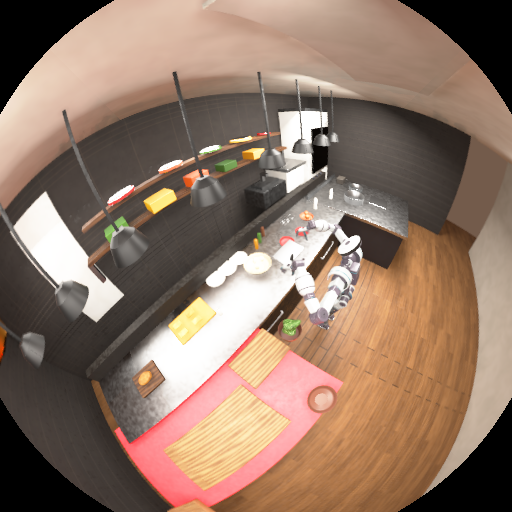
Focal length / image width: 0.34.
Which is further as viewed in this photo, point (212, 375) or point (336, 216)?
point (336, 216)

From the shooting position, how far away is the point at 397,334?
205.8 cm

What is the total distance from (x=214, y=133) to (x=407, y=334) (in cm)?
472.2

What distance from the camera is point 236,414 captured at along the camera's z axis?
1151 millimetres

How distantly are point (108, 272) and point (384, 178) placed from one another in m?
6.677

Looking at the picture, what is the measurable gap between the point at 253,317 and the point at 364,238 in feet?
8.715

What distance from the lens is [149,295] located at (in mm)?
2717

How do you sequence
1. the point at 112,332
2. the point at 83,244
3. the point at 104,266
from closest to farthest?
the point at 83,244
the point at 104,266
the point at 112,332

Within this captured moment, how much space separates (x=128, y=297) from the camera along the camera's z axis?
2.376 m

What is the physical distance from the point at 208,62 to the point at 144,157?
63.75 inches

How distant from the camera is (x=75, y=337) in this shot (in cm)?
160.4

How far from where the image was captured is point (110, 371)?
1.378 meters

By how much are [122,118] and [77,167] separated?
0.812 m

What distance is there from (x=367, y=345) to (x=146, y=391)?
303.3 cm

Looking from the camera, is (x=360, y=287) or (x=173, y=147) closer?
(x=173, y=147)

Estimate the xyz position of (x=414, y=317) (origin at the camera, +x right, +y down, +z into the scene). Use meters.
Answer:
(2.879, 1.117, 2.140)

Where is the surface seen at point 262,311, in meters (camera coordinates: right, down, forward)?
(0.071, 0.608, 1.866)

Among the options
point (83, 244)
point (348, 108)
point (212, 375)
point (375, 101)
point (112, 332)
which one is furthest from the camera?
point (348, 108)

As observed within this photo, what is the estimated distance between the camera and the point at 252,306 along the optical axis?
75.88 inches

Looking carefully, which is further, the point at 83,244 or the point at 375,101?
the point at 375,101

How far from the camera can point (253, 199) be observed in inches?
130.60

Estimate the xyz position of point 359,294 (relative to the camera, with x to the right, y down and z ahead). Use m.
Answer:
(1.868, 0.695, 2.752)

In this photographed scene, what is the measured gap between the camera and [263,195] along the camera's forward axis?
10.062 ft
